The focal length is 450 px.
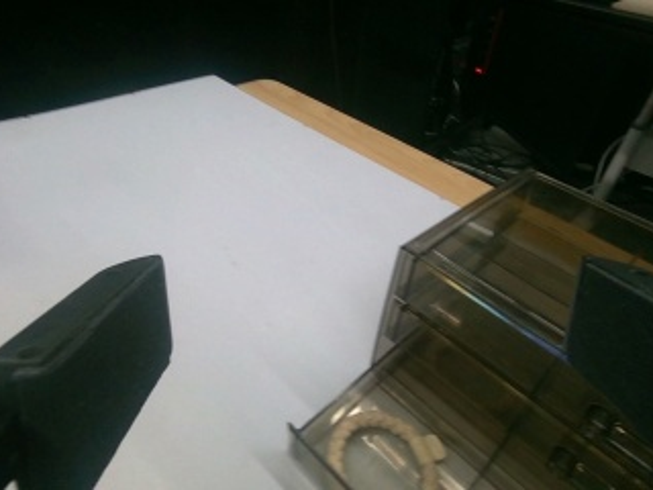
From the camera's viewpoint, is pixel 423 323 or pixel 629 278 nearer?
pixel 629 278

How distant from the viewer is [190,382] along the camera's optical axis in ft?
0.85

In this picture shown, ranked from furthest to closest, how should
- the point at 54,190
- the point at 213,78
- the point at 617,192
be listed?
the point at 617,192 → the point at 213,78 → the point at 54,190

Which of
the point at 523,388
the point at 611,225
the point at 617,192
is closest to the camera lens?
the point at 523,388

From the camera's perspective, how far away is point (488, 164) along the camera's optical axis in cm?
190.2

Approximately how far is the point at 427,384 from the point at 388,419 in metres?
0.03

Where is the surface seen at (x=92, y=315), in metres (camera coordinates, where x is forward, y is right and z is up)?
(0.067, -0.035, -0.011)

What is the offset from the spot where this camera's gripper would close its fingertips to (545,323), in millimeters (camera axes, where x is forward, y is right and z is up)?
(72, 84, -26)

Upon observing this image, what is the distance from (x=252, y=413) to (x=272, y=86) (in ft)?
1.83

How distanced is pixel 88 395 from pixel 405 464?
0.674ft

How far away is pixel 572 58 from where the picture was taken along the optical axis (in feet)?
5.55

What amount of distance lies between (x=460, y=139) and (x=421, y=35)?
613 millimetres

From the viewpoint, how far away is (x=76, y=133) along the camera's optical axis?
48.4 centimetres

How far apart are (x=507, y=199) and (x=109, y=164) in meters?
0.37

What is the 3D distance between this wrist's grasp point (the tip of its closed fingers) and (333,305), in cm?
20.9

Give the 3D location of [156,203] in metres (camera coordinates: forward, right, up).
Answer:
(0.396, -0.153, 0.038)

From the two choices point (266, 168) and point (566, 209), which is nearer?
point (566, 209)

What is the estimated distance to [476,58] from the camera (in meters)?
1.99

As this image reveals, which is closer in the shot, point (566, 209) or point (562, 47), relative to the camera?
point (566, 209)

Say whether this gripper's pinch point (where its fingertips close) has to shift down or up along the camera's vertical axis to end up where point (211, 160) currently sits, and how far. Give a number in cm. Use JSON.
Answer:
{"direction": "up", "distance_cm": 9.5}

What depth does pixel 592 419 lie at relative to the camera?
0.18 meters

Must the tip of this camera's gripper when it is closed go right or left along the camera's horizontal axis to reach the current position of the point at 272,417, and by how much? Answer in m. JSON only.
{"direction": "left", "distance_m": 0.037}

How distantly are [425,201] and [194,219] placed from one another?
0.22 metres

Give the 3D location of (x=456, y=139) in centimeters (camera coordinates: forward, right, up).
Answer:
(206.5, 60.0, 48.8)

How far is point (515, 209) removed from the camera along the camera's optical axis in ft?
0.92

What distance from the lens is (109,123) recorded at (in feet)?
1.68

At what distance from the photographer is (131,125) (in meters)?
0.51
